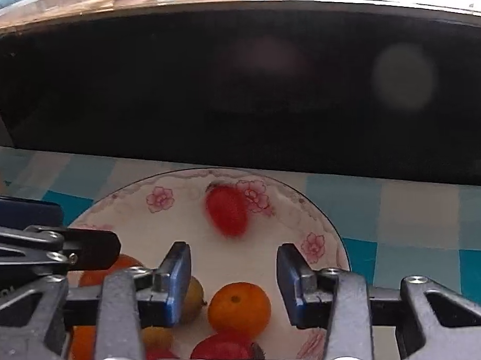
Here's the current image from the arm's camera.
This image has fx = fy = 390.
Prompt: Let's figure out how wide the red tomato located at (225, 201) is. Answer in inches. Reply in plain English.
Response: The red tomato located at (225, 201) has a width of 1.0 inches.

Prompt: Which sits further from the lens, the red tomato located at (225, 201) or the orange fruit located at (240, 307)? Reply in plain English.
Response: Of the orange fruit located at (240, 307) and the red tomato located at (225, 201), the more distant from the viewpoint is the red tomato.

Prompt: Estimate the distance that separates the flowered plate located at (158, 210) and the orange fruit located at (240, 307). Answer in inches. Reply in plain English.
Response: The segment joining the flowered plate located at (158, 210) and the orange fruit located at (240, 307) has a length of 4.3 inches.

